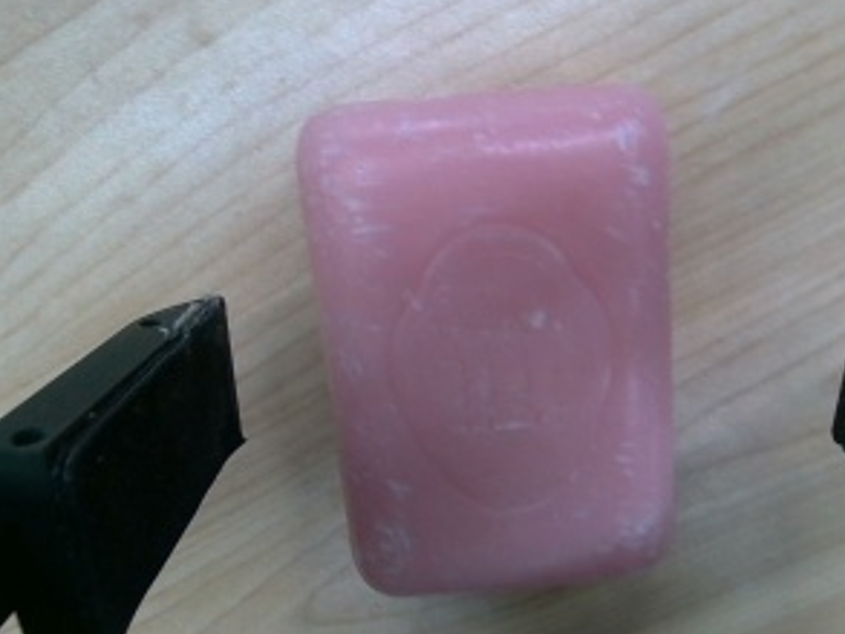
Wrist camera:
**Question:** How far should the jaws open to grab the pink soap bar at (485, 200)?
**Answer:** 5.0 cm

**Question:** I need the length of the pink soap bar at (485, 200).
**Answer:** 7.4 cm

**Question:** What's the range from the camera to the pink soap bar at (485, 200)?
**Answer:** 8.4 cm

